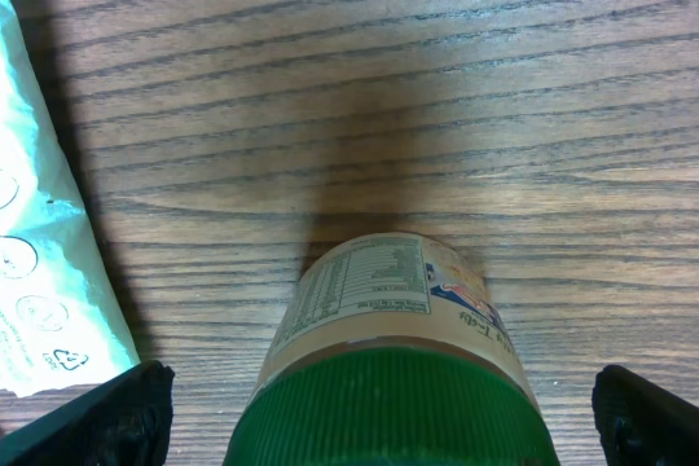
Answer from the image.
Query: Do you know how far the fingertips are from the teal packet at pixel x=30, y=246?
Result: I'd put it at 10.1 cm.
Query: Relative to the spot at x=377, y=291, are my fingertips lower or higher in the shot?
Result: In the shot, the fingertips appear lower than the spot at x=377, y=291.
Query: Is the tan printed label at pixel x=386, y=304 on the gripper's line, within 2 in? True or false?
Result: true
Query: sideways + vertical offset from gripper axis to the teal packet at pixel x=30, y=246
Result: Shift 9.5 cm left and 2.2 cm up.
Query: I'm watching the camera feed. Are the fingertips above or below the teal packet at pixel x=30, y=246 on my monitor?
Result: The fingertips appear below the teal packet at pixel x=30, y=246 in the picture.
